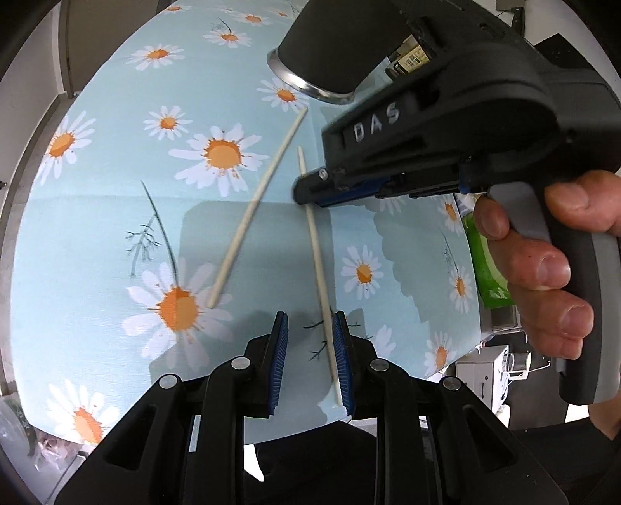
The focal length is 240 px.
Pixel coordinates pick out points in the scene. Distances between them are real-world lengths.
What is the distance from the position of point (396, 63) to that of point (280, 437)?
560 millimetres

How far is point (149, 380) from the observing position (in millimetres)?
92

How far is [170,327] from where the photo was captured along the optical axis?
10.6 centimetres

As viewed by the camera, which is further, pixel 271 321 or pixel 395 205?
pixel 395 205

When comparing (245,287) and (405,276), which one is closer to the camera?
(245,287)

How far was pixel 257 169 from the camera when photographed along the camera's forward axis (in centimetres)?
15.7

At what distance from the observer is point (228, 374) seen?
0.071m

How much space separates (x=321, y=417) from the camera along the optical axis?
132mm

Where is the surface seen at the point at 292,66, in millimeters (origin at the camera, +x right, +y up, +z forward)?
(-20, 200, 188)

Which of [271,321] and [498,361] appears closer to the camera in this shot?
[271,321]

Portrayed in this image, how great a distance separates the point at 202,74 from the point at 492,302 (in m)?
0.449

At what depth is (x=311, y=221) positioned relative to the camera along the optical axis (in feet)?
0.546

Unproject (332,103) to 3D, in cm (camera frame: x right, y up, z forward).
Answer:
(2.3, 17.1, 22.3)

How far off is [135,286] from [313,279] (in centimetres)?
10.9

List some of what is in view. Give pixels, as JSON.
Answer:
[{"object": "black utensil holder", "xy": [330, 51]}]

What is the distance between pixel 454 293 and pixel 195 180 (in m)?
0.278

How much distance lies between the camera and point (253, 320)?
0.130 m

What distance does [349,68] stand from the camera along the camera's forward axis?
0.184 m
